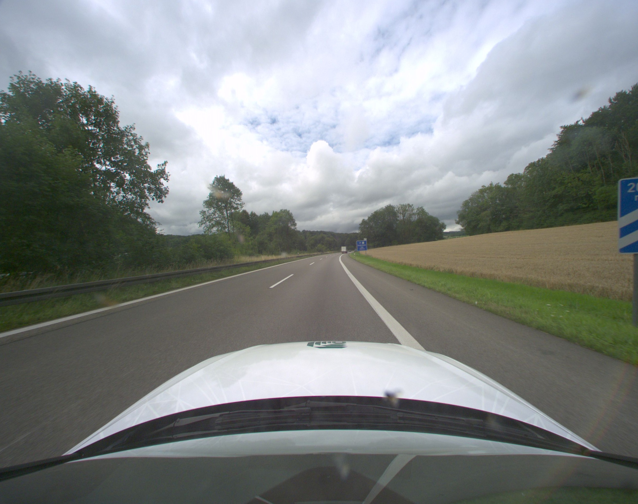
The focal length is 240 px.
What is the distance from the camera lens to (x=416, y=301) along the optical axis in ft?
23.7

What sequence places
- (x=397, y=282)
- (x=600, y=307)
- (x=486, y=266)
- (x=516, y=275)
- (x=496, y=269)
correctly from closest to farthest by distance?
(x=600, y=307) < (x=397, y=282) < (x=516, y=275) < (x=496, y=269) < (x=486, y=266)

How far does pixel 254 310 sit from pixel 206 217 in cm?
5349

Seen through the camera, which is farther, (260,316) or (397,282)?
(397,282)

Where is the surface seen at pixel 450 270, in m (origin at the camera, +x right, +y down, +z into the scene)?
(10.99, 1.71, 20.69)

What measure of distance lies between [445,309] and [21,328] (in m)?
9.61

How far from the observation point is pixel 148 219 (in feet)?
56.9

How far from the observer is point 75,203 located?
870 centimetres

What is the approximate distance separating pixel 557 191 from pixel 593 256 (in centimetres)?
6020

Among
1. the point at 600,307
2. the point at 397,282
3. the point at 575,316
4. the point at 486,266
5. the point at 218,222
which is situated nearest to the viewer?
the point at 575,316

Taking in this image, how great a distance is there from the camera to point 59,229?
8.56 meters

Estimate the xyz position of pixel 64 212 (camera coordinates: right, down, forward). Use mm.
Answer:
(-9588, -1387, 8840)

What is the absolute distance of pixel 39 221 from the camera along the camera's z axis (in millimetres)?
7849

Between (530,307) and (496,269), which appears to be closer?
(530,307)

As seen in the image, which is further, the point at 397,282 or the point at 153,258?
the point at 153,258

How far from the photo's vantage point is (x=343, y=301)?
24.0ft

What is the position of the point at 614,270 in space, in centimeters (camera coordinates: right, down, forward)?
(1391, 94, 1142)

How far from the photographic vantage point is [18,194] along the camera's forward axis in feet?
23.7

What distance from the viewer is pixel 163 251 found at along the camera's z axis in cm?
1654

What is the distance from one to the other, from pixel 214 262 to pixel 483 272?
794 inches

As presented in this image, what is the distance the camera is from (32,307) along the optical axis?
5944mm

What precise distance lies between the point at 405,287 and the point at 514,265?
503 inches

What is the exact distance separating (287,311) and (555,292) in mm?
10918
